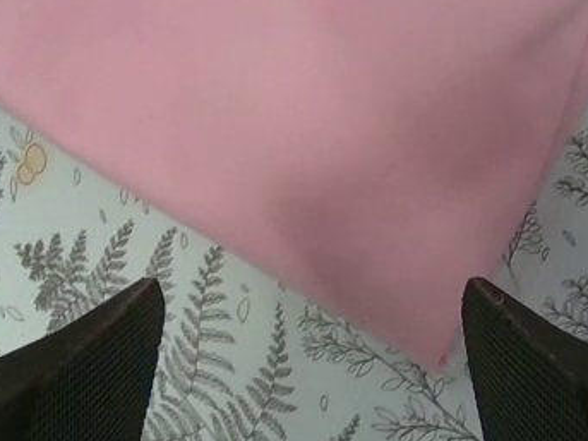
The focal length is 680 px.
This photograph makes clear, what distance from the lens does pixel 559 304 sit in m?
0.19

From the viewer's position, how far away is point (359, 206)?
0.20 metres

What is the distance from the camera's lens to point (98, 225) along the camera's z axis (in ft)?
0.81

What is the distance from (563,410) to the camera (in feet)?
0.29

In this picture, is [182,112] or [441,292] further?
[182,112]

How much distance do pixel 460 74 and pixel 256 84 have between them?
6.1cm

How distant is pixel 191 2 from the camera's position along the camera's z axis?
215mm

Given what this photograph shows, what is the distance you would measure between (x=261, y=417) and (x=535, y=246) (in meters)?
0.10

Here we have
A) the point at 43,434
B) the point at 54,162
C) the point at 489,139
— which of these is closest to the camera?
the point at 43,434

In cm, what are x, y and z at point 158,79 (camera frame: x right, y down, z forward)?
(-4.4, -4.6, 21.9)

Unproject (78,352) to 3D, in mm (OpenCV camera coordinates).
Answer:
(-32, 20, 101)

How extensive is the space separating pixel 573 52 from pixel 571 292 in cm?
6.7

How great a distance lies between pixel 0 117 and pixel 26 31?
0.05 meters

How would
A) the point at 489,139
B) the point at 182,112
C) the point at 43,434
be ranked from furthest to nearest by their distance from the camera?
the point at 182,112 > the point at 489,139 > the point at 43,434

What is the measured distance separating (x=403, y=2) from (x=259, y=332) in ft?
0.37

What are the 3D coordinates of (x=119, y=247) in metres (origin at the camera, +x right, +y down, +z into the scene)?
(-0.062, 0.010, 0.244)

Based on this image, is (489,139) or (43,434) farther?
(489,139)

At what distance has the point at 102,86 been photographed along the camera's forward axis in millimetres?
222

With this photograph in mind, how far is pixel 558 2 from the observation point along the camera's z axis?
0.18 metres

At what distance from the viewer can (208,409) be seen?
23.2 centimetres

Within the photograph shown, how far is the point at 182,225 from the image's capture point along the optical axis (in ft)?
0.77

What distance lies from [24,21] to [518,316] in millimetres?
189

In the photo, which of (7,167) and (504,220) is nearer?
(504,220)
